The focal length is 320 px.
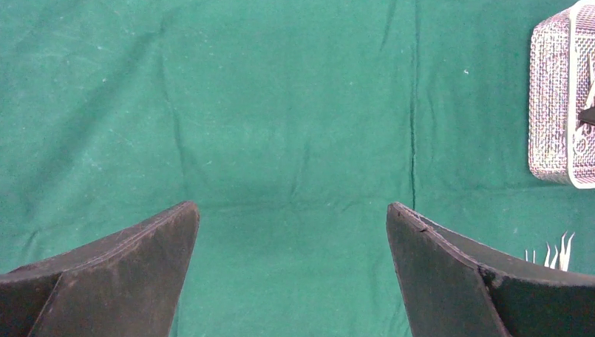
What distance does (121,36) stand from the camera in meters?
0.342

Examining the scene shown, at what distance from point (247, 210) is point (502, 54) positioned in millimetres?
429

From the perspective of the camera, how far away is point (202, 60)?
36.3 centimetres

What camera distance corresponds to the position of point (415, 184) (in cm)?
43.6

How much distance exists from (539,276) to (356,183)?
353 millimetres

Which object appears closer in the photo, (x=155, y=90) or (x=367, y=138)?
(x=155, y=90)

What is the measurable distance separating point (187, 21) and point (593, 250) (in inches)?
28.01

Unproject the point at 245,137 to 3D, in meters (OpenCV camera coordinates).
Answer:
(-0.061, -0.036, 0.378)

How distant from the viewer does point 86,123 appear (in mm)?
337

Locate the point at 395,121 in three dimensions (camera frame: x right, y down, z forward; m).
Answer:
(0.131, -0.062, 0.424)

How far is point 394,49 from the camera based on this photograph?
419 millimetres

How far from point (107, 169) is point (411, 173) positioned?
14.60 inches

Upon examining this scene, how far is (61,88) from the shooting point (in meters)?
0.331

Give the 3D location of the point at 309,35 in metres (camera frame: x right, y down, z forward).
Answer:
(0.015, -0.162, 0.391)

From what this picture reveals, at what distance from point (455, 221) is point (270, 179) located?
0.277 meters

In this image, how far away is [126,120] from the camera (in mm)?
346

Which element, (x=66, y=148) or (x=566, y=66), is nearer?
(x=66, y=148)

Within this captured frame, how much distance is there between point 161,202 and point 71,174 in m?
0.094

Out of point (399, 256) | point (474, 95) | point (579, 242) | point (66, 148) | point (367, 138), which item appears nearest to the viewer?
point (399, 256)

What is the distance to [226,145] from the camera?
0.373m

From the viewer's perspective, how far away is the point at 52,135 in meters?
0.330

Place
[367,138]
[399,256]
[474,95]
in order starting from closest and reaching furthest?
[399,256] → [367,138] → [474,95]
